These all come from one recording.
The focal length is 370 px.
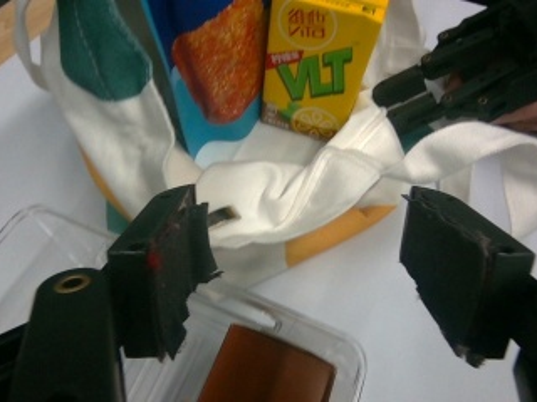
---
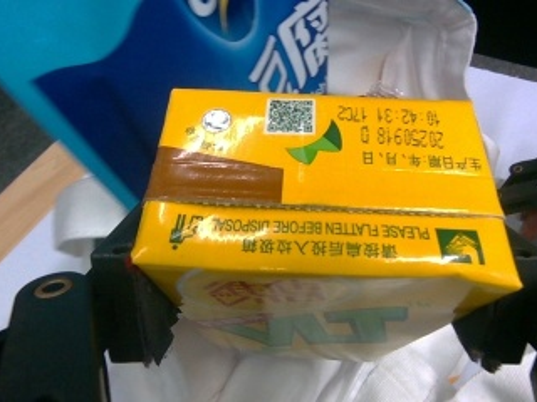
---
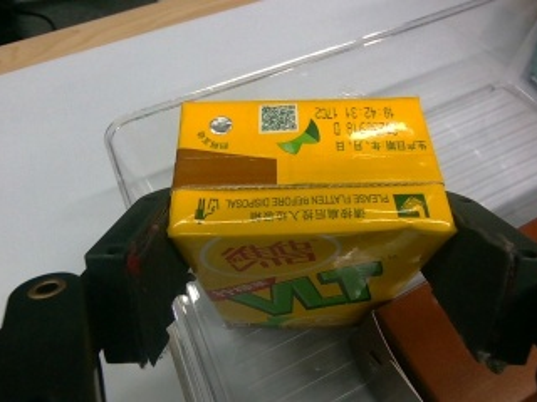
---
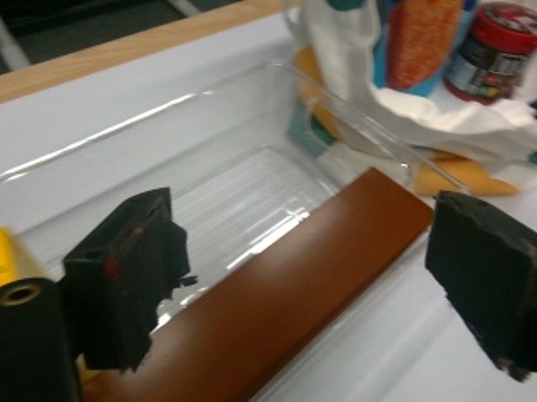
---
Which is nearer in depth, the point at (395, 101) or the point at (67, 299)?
The point at (67, 299)
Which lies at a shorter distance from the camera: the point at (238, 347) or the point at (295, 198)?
The point at (238, 347)
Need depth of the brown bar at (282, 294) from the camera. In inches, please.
6.5 inches
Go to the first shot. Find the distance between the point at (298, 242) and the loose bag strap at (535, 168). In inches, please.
5.4 inches
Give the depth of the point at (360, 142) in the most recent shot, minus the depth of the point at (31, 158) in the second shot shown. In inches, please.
-37.4 inches
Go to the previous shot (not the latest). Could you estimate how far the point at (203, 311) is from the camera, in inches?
7.1 inches
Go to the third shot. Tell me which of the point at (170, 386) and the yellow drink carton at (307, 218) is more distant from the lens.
The point at (170, 386)
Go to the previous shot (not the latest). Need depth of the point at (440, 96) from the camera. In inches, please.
10.0 inches
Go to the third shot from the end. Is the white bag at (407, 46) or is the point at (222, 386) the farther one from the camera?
The white bag at (407, 46)
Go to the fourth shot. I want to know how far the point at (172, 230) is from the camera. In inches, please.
3.7 inches
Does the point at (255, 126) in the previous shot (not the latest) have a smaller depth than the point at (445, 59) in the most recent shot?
Yes
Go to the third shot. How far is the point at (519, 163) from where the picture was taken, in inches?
8.8 inches
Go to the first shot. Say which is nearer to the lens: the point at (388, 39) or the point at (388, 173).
The point at (388, 173)
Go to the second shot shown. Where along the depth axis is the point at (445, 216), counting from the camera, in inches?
2.7 inches
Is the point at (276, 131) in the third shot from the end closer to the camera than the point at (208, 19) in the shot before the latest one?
Yes
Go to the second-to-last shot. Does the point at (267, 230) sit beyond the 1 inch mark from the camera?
Yes
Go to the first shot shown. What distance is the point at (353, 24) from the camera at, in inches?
7.9 inches
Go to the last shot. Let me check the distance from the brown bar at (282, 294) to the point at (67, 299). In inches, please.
4.3 inches
